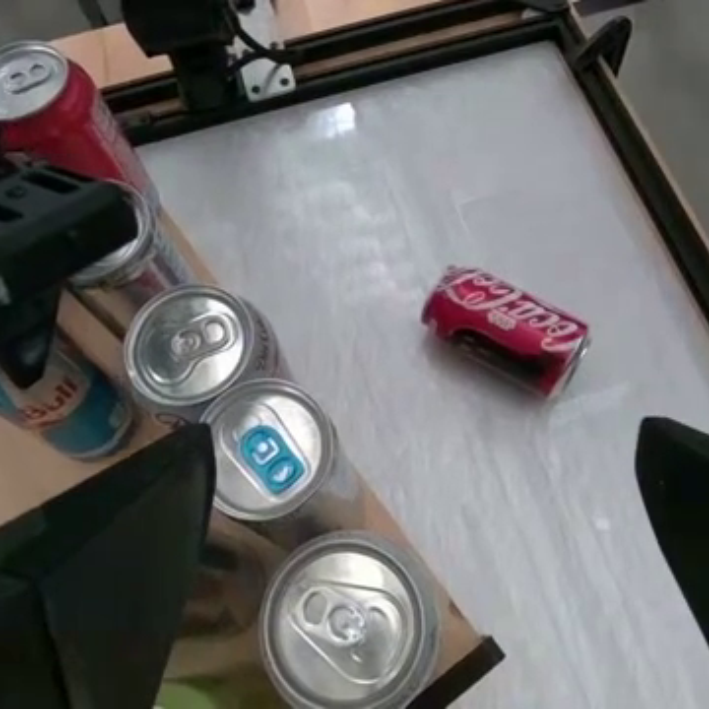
> How much more must the gripper move forward for its fingers to be level with the silver can at 201,343? Round it. Say it as you would aloud.
Fifteen centimetres.
> Is the gripper currently to the right of the red can at 499,323, so that it must move left? (Y/N)
N.
> Where does the silver can at 201,343 sit laterally compared with the fingertips? Round it. Say it as you would aloud.
Eight centimetres to the left.
